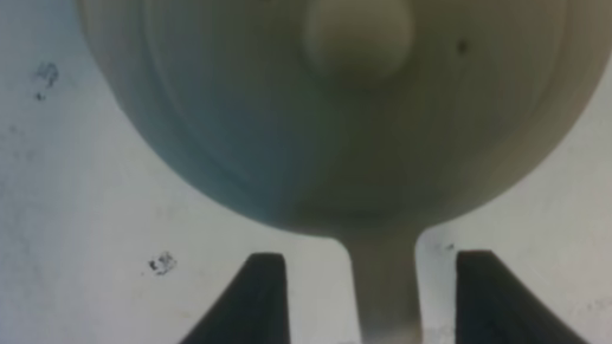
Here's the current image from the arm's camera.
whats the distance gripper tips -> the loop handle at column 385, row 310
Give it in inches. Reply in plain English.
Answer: Distance from the claw tips to the loop handle at column 385, row 310 is estimated at 0.3 inches.
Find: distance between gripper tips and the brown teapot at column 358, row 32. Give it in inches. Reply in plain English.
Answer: Distance from the fingertips to the brown teapot at column 358, row 32: 1.9 inches.
